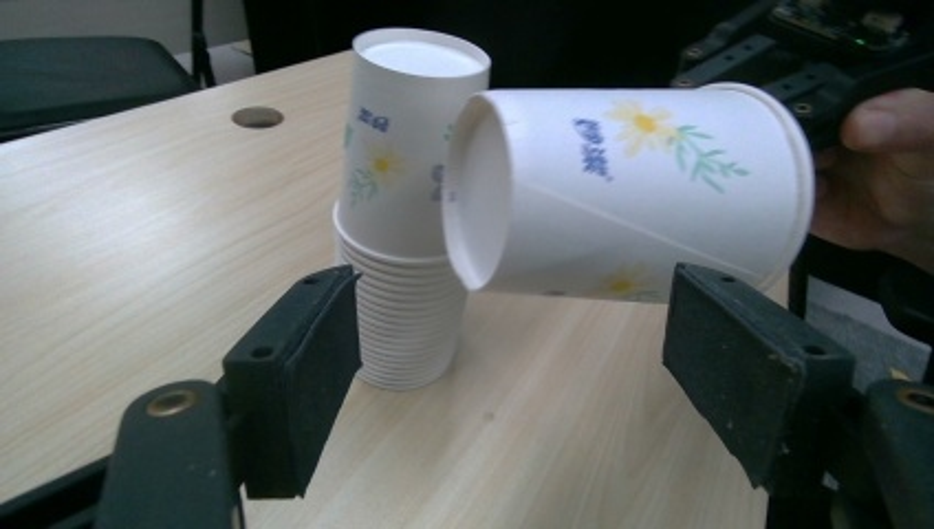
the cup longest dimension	0.105 meters
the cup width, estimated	0.059 meters
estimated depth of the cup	0.119 meters
